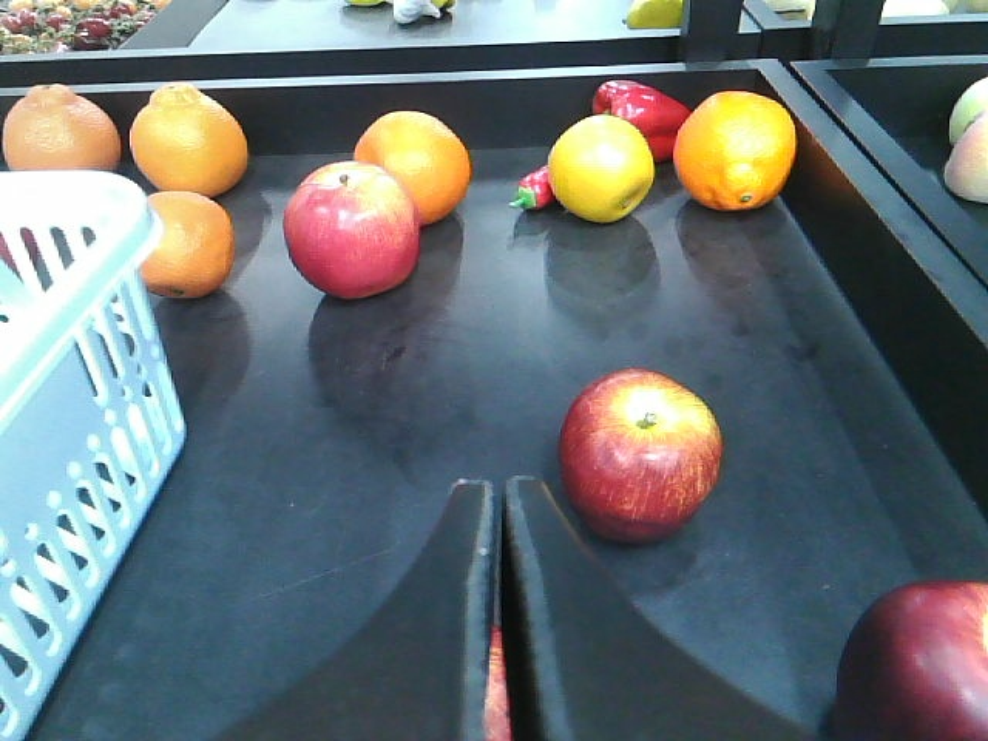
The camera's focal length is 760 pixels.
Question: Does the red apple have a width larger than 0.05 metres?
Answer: yes

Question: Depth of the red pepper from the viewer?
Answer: 0.696 metres

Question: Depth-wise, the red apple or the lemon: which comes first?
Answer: the red apple

